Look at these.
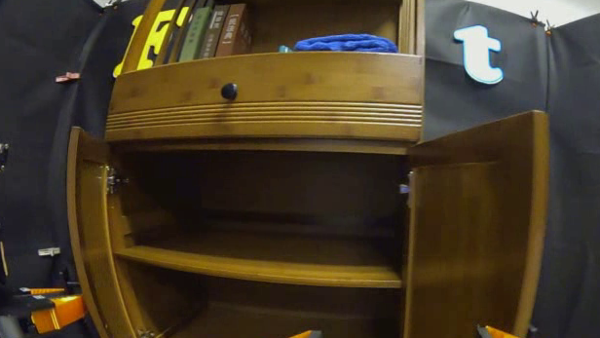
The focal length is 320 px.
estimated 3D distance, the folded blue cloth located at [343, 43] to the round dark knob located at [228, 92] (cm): 23.4
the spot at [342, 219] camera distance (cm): 82.0
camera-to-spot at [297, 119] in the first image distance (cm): 43.5
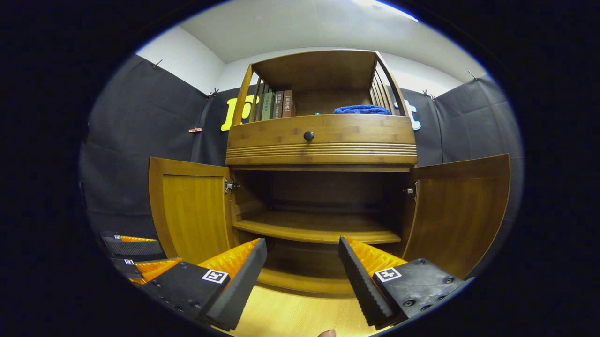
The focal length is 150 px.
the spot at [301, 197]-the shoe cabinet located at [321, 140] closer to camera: shoe cabinet located at [321, 140]
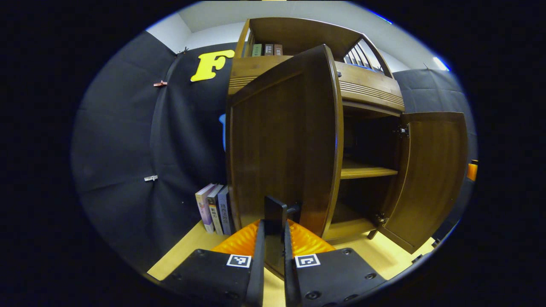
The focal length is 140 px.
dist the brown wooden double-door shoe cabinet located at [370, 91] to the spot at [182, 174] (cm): 108.0
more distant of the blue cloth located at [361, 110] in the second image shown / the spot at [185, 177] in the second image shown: blue cloth located at [361, 110] in the second image shown
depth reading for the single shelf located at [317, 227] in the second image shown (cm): 48.3
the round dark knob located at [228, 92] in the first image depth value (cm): 44.4
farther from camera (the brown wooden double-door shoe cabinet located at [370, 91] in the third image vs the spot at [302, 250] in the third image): brown wooden double-door shoe cabinet located at [370, 91] in the third image
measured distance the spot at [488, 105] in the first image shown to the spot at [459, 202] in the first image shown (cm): 89.1
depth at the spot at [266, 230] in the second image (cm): 43.6
